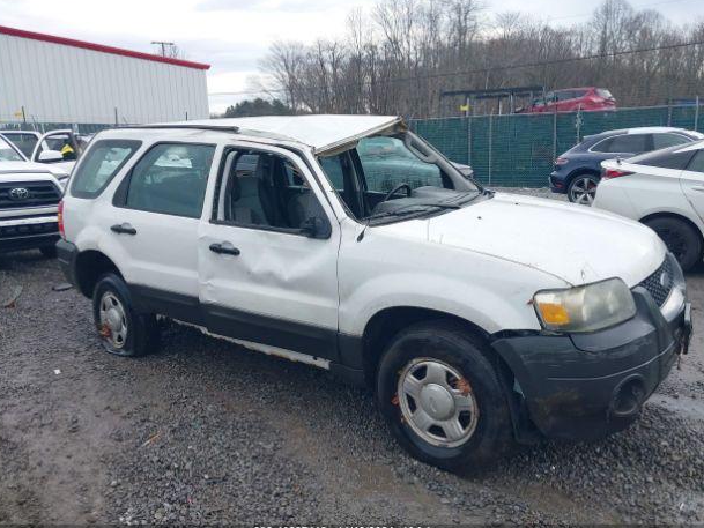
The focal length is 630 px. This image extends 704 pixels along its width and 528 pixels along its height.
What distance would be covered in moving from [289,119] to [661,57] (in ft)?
119

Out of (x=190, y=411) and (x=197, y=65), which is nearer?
(x=190, y=411)

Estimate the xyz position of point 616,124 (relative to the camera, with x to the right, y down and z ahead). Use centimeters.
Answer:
(664, -351, 1576)

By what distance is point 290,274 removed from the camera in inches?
144

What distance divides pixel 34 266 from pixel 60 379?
14.7 ft

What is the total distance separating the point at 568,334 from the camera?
112 inches

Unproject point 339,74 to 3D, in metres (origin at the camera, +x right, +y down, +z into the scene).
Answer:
(-0.69, -10.34, 34.32)

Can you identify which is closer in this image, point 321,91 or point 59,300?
point 59,300

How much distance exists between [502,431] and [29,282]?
21.6ft

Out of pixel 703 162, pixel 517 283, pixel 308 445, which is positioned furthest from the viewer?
pixel 703 162

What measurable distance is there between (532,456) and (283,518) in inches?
54.2

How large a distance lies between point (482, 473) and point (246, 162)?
2375mm

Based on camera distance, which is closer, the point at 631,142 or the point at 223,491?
the point at 223,491

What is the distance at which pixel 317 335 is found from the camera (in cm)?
363

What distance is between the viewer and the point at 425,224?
136 inches

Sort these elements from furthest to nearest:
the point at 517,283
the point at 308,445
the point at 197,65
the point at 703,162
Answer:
1. the point at 197,65
2. the point at 703,162
3. the point at 308,445
4. the point at 517,283

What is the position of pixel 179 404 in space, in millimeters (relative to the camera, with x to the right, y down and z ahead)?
(-1144, 937, 4189)

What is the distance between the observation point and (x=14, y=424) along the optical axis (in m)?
4.01

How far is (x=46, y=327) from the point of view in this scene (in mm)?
5932

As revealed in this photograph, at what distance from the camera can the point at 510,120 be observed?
17133mm

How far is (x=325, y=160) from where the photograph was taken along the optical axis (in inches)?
152

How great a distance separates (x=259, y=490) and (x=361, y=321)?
1.01 m

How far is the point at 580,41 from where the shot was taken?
41.4 meters
